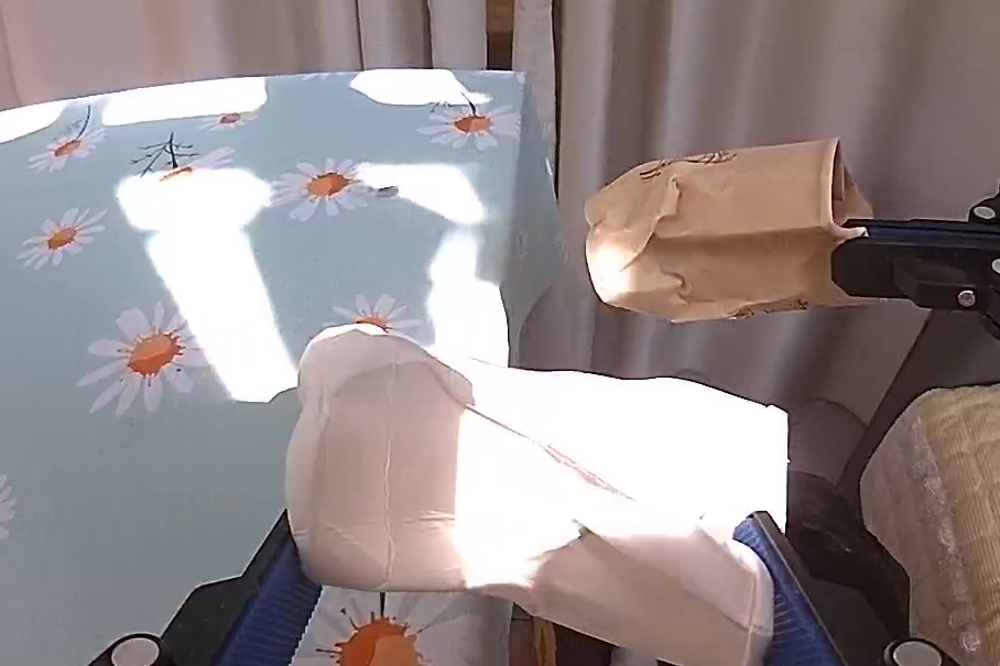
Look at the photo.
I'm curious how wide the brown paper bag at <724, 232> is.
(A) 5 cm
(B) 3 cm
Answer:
A
